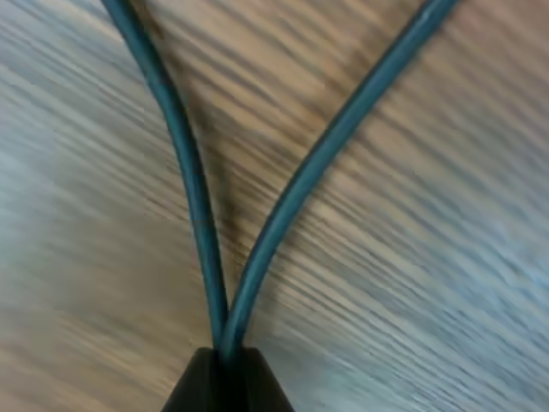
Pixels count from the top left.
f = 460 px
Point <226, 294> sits 93 millimeters from the camera.
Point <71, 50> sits 80 millimeters from the camera.
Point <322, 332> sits 103 millimeters from the camera.
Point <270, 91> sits 83 millimeters from the camera.
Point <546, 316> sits 100 millimeters from the camera.
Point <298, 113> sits 84 millimeters from the camera.
